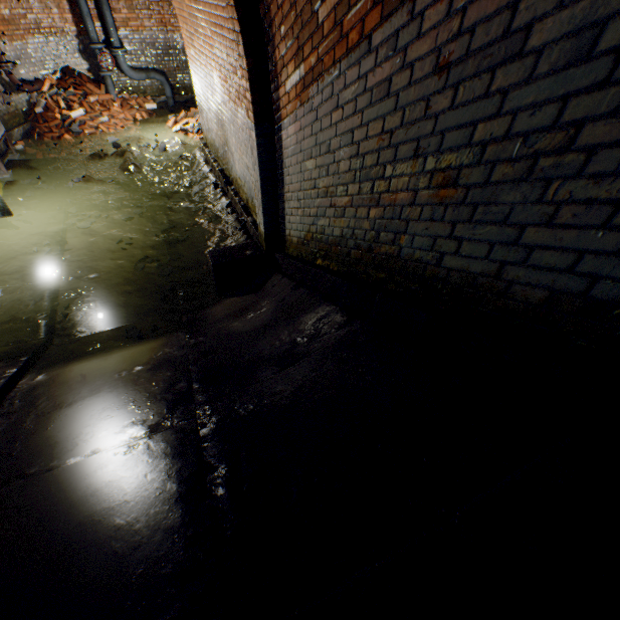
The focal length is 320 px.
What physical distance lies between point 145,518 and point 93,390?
174 centimetres

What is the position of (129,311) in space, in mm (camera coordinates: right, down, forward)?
(-2642, 9, 4718)

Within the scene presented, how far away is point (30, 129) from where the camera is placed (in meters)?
8.33

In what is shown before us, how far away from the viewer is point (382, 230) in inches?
84.9

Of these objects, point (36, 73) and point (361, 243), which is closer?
point (361, 243)

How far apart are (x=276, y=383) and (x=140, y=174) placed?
22.5ft

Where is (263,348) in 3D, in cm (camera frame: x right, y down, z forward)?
(-40, 33, 279)

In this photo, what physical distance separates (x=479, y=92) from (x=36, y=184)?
8.71 meters

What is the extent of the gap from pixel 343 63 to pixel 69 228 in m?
6.37

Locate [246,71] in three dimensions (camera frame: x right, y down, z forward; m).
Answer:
(-0.58, -2.21, 2.96)

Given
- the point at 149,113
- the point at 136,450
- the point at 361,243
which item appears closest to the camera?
the point at 136,450

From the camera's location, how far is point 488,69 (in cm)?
122

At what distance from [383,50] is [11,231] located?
6890 mm

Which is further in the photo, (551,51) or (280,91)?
(280,91)

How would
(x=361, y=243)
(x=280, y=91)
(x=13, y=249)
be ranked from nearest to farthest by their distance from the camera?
(x=361, y=243) → (x=280, y=91) → (x=13, y=249)

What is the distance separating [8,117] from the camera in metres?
7.81

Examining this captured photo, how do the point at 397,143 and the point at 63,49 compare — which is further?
the point at 63,49

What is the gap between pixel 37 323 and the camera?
432 centimetres

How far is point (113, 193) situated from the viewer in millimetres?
6610

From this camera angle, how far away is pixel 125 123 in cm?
917

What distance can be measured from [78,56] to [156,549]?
41.1 feet

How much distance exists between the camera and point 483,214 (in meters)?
1.42

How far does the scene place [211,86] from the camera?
5502 millimetres
